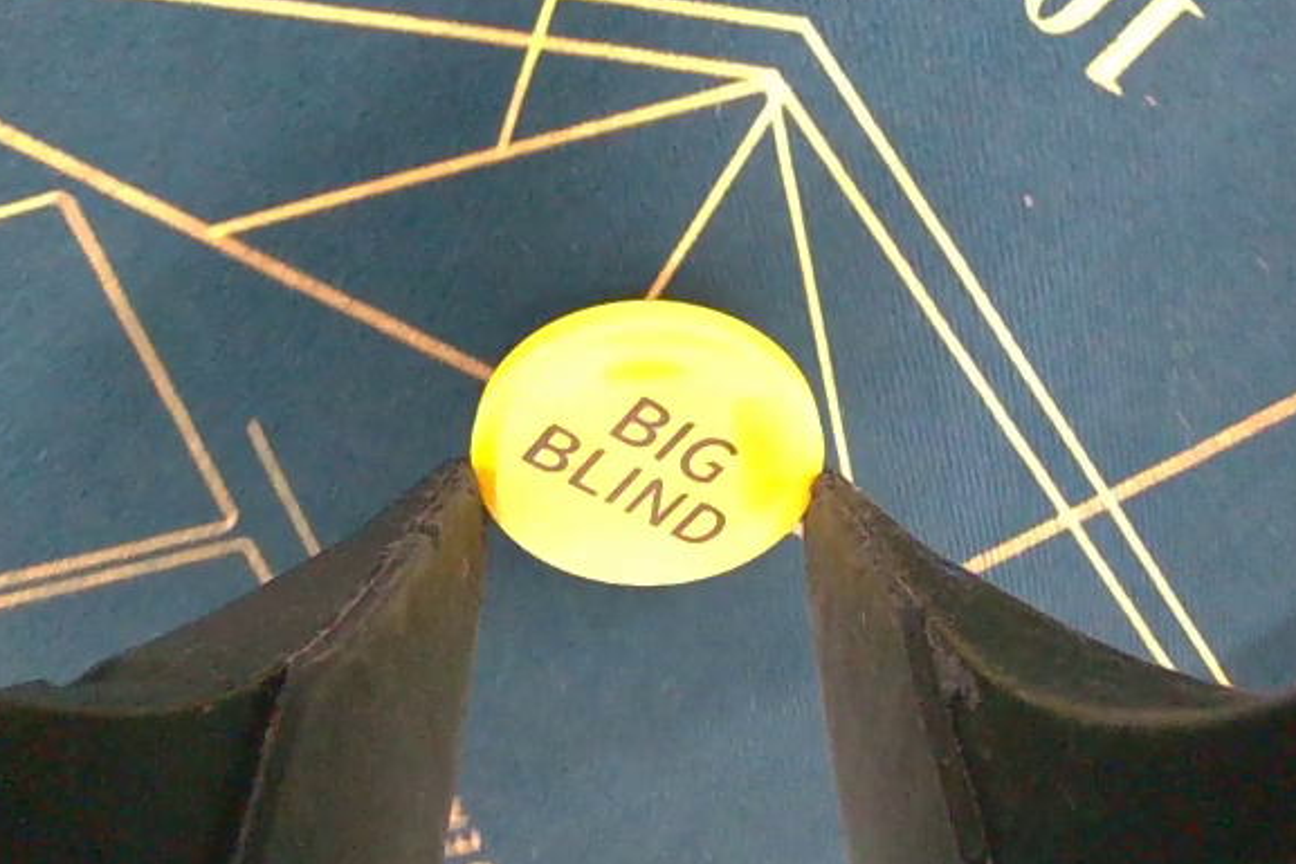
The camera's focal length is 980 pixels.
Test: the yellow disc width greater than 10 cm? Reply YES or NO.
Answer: NO
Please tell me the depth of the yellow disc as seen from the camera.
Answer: 13 cm
